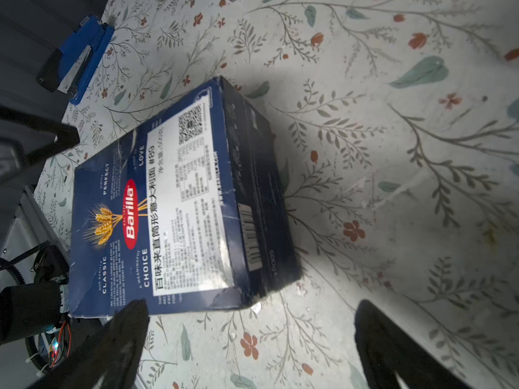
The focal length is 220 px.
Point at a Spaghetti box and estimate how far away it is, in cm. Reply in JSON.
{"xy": [182, 238], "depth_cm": 14.2}
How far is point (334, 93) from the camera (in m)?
0.18
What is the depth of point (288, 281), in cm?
15.4
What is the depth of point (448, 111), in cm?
14.6
